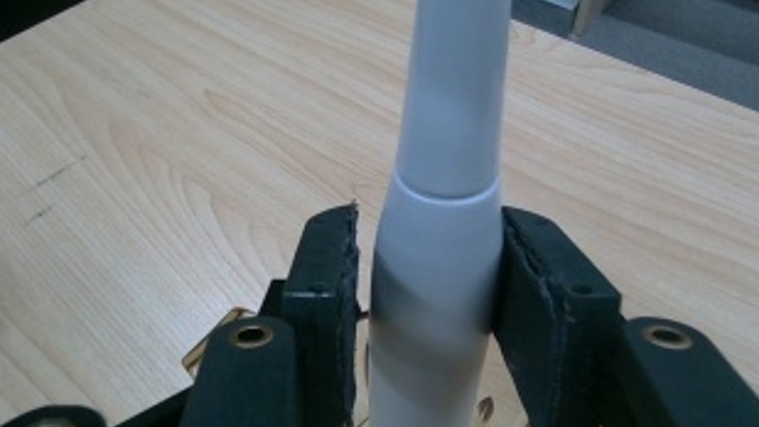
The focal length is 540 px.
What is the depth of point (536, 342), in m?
0.08
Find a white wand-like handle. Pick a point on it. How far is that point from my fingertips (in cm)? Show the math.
Where the fingertips would meet: pixel (422, 246), depth ~ 11.2 cm
White wand-like handle: pixel (435, 258), depth ~ 8.5 cm
Ahead = object depth - fingertip depth = 8.5 - 11.2 = -2.7 cm
Right of the fingertips ~ 0.0 cm
Down from the fingertips ~ 0.0 cm
Total distance = sqrt(ahead**2 + right**2 + down**2) = sqrt((-2.7)**2 + 0.0**2 + 0.0**2) = 2.7 cm
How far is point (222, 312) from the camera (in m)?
0.24
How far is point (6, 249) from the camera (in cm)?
26.2
